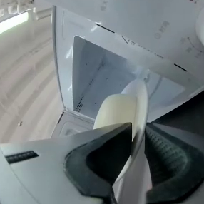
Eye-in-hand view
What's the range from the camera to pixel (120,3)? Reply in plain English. That's 0.049m.
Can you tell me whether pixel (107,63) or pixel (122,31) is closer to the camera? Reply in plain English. pixel (122,31)
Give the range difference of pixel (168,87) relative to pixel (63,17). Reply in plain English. 0.068m behind.
